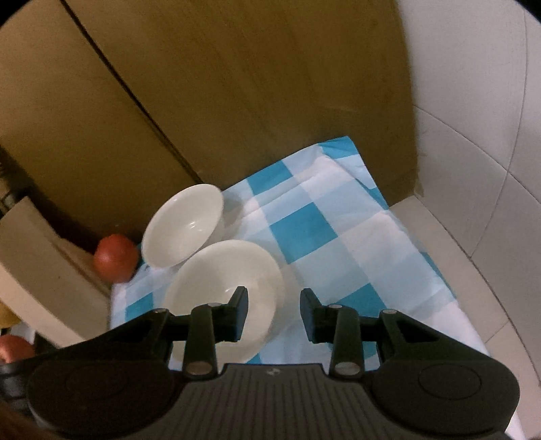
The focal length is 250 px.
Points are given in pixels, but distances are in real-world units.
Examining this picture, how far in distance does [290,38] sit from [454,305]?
0.317 metres

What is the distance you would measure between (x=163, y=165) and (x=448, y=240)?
0.556 metres

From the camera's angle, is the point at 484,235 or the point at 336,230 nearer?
the point at 336,230

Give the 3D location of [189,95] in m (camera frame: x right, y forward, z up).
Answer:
(-0.094, 0.245, 0.159)

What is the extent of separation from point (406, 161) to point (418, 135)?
2.34 inches

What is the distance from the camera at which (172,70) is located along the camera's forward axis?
0.712 feet

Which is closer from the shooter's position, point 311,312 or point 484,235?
point 311,312

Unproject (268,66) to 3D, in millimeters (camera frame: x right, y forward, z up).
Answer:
(-3, 248, 197)

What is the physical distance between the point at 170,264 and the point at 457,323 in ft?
0.935

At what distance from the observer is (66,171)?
9.63 inches

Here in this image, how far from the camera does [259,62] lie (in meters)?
0.241

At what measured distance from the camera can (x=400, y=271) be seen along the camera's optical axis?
0.631 ft

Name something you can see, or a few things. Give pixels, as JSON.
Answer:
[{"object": "tiled wall", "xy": [480, 142]}]

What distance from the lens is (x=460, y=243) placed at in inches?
16.58

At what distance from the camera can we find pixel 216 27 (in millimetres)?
197

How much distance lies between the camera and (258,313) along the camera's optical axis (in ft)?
0.709

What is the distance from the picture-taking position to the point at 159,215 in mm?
304

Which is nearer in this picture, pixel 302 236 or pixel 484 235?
pixel 302 236
